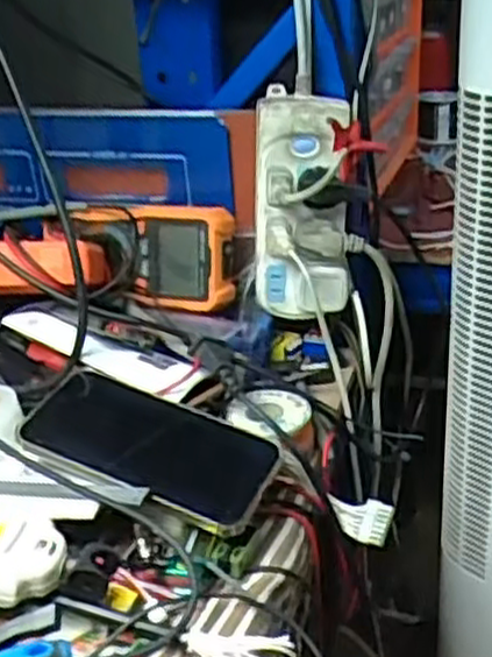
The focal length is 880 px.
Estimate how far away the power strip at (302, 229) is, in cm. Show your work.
Edges: (304, 94), (302, 321)
Actual span ≈ 18.2 cm
Span in pixels = √((304 - 302)² + (321 - 94)²) = 227 px
Depth = focal length × actual span / span in pixels = 880 × 18.2 / 227 = 70.6 cm
